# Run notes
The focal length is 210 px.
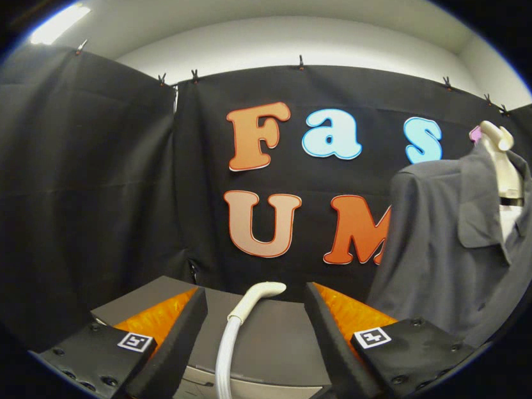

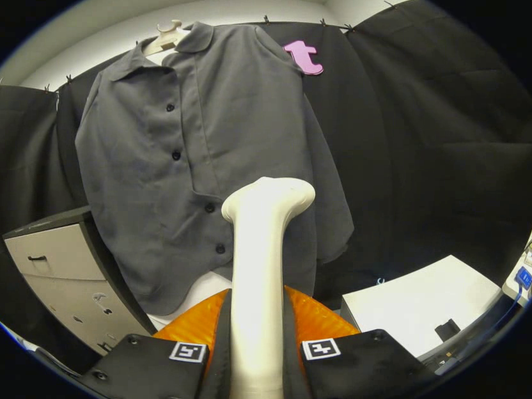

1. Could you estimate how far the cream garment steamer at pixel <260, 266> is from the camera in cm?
12.3 cm
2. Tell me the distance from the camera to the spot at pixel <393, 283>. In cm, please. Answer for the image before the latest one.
20.8 cm
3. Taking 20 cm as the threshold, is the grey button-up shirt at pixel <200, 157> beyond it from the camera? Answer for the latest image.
Yes
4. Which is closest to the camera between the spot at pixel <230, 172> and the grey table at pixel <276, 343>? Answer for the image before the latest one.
The grey table at pixel <276, 343>
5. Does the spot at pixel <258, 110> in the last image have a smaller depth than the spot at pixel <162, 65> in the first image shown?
Yes
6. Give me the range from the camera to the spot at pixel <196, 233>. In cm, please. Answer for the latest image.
31.1 cm
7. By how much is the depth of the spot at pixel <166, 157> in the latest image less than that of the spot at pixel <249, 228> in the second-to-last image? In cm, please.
60.0 cm
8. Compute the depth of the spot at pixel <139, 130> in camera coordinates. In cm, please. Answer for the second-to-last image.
73.6 cm
